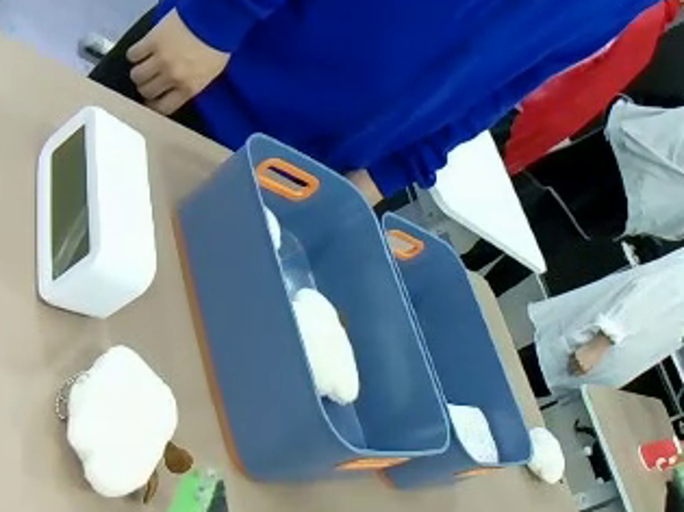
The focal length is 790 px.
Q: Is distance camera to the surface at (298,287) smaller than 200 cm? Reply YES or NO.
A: YES
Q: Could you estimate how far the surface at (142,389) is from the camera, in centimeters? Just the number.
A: 48.7
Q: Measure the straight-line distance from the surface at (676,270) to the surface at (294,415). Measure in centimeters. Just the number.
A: 214.2
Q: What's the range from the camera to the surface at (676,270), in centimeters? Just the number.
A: 237.9
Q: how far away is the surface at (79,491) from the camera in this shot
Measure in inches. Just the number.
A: 17.7
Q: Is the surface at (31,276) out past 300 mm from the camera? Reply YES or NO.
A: YES
